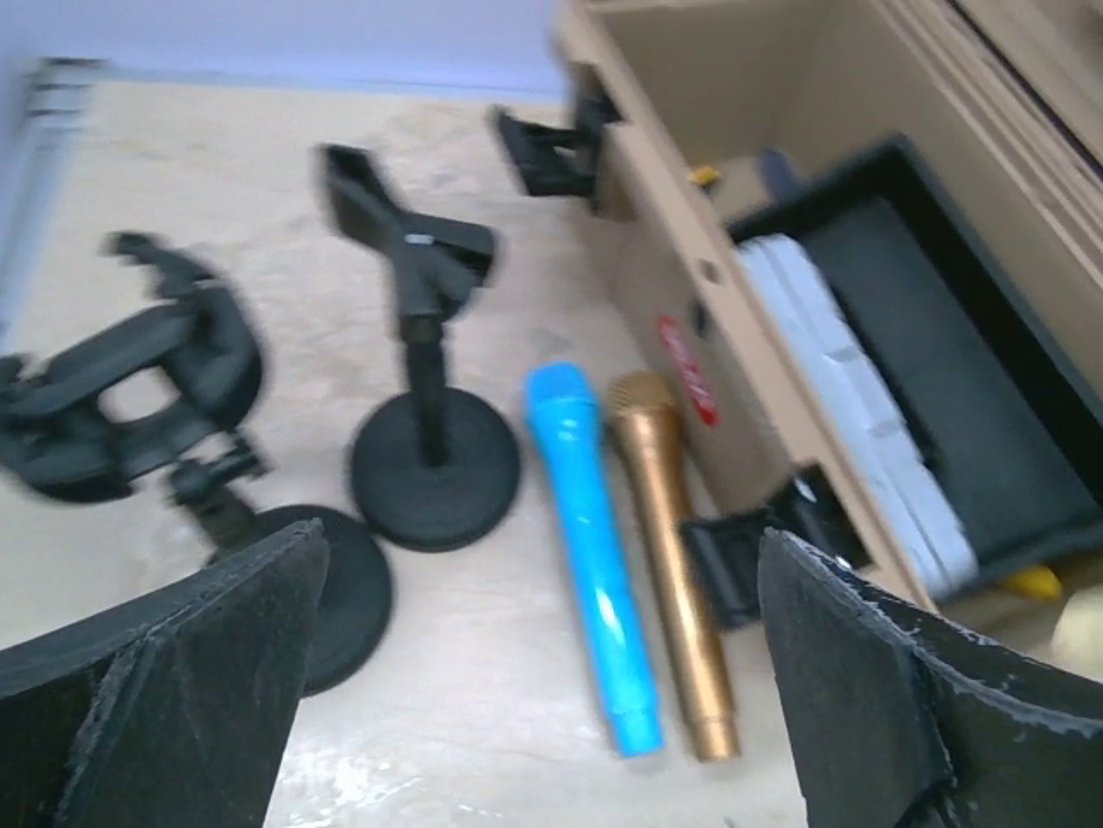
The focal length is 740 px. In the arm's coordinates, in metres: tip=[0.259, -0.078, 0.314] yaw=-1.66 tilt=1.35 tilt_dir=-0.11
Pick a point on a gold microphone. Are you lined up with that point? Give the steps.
Gold microphone: pixel (640, 397)
Spot straight below the gripper: (501, 729)
Error right in the picture ≈ 0.075 m
Error up in the picture ≈ 0.190 m
Picture right, in the arm's axes = (cos(yaw), sin(yaw)) = (cos(-1.66), sin(-1.66)) = (-0.089, -0.996)
Picture up, in the arm's axes = (-sin(yaw), cos(yaw)) = (0.996, -0.089)
Move = error right × picture right + error up × picture up = 0.075 × (-0.089, -0.996) + 0.190 × (0.996, -0.089) = (0.183, -0.092) m
Target = tip + move = (0.259, -0.078) + (0.183, -0.092) = (0.442, -0.170) m
Distance to move = √(0.183² + (-0.092)²) = 0.205 m
Lined up (within 0.02 m)? 0.205 ≥ 0.02, so no
